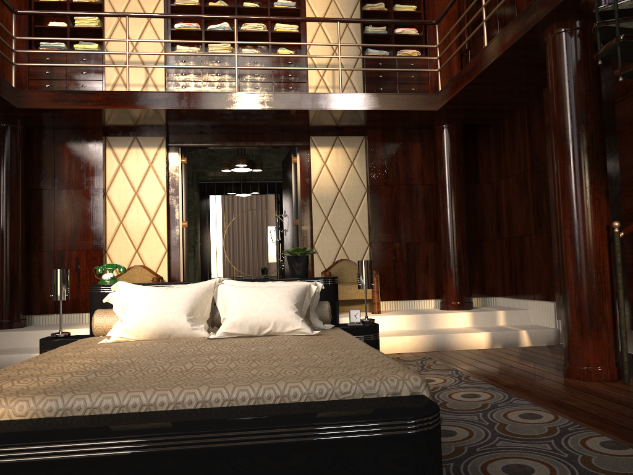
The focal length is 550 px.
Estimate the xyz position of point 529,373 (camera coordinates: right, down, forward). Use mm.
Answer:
(1369, 876, 3524)

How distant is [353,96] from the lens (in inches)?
203

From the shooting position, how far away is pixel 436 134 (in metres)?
5.62

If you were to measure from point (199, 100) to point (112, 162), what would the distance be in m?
1.27

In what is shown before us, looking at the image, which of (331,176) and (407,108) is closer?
(407,108)

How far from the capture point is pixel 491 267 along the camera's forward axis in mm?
5880

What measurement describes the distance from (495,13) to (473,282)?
2.71m

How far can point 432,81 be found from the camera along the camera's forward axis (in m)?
6.09

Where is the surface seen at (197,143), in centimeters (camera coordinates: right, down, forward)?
(-126, -99, 579)

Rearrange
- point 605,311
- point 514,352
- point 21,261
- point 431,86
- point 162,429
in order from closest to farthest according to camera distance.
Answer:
point 162,429 → point 605,311 → point 514,352 → point 21,261 → point 431,86

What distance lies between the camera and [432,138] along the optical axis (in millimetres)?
5897

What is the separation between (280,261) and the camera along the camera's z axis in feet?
25.0

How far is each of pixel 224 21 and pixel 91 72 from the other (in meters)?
1.57

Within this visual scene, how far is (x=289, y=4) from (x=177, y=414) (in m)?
5.54

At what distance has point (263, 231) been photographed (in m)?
7.62

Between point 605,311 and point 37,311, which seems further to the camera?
point 37,311

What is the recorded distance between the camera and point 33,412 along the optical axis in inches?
57.7

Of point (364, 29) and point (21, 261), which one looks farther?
point (364, 29)

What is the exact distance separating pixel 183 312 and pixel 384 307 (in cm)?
337

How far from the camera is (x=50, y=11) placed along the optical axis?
489 centimetres

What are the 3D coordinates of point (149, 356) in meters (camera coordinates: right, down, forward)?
(-0.62, 0.45, 2.06)

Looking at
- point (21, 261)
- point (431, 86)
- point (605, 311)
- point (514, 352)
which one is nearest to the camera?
point (605, 311)

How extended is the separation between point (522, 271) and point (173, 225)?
354 cm
